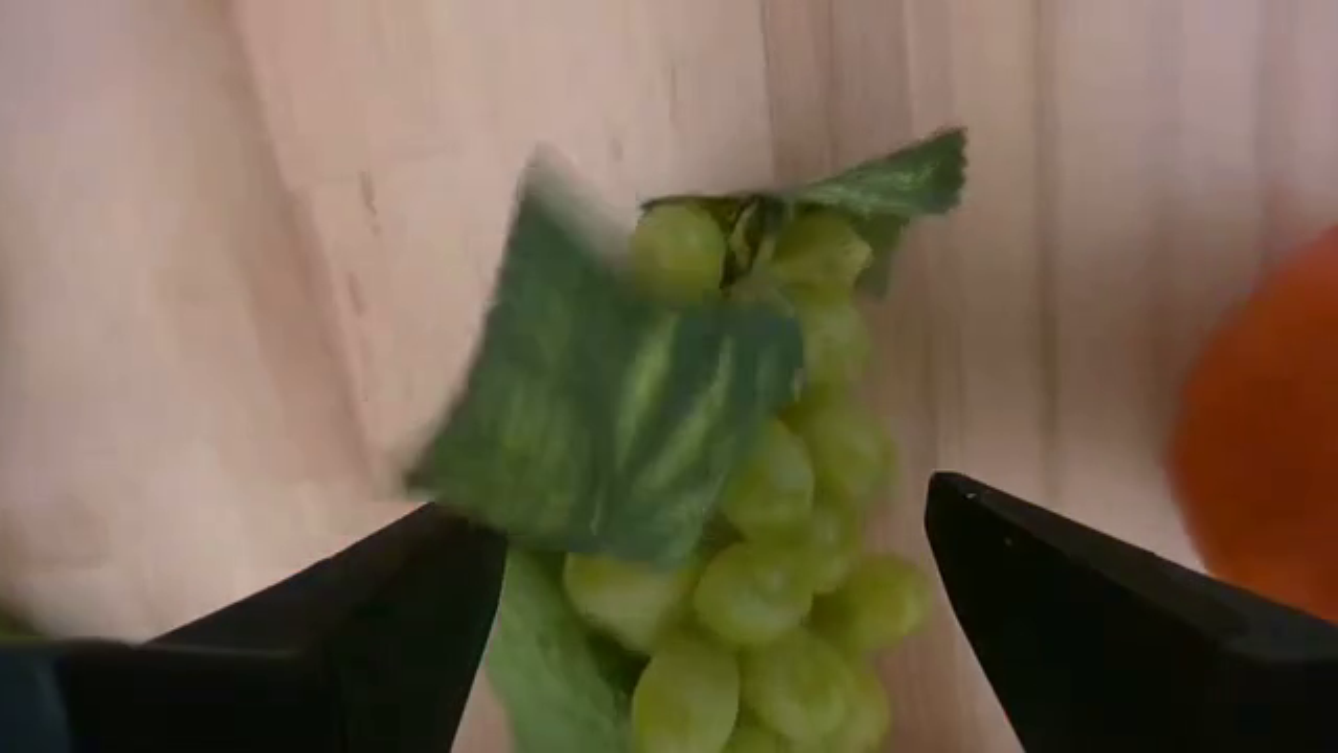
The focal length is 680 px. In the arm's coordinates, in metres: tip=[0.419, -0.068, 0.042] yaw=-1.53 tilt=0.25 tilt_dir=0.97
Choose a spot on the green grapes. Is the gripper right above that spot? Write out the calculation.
Green grapes: pixel (795, 546)
Where the gripper would land: (730, 496)
Offset right in the picture: about 0.011 m
Offset up in the picture: about -0.003 m
Picture right, in the arm's axes = (cos(yaw), sin(yaw)) = (cos(-1.53), sin(-1.53)) = (0.041, -0.999)
Picture up, in the arm's axes = (-sin(yaw), cos(yaw)) = (0.999, 0.041)
Move = offset right * picture right + offset up * picture up = 0.011 * (0.041, -0.999) + (-0.003) * (0.999, 0.041) = (-0.003, -0.011) m
Target = tip + move = (0.419, -0.068) + (-0.003, -0.011) = (0.416, -0.079) m
Length of the move = sqrt((-0.003)^2 + (-0.011)^2) = 0.011 m
Lined up (within 0.02 m)? 0.011 < 0.02, so yes
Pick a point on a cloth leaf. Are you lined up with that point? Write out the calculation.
Cloth leaf: pixel (609, 408)
Where the gripper would land: (730, 496)
Offset right in the picture: about -0.012 m
Offset up in the picture: about 0.021 m
Picture right, in the arm's axes = (cos(yaw), sin(yaw)) = (cos(-1.53), sin(-1.53)) = (0.041, -0.999)
Picture up, in the arm's axes = (-sin(yaw), cos(yaw)) = (0.999, 0.041)
Move = offset right * picture right + offset up * picture up = -0.012 * (0.041, -0.999) + 0.021 * (0.999, 0.041) = (0.020, 0.013) m
Target = tip + move = (0.419, -0.068) + (0.020, 0.013) = (0.439, -0.055) m
Length of the move = sqrt(0.020^2 + 0.013^2) = 0.024 m
Lined up (within 0.02 m)? 0.024 >= 0.02, so no
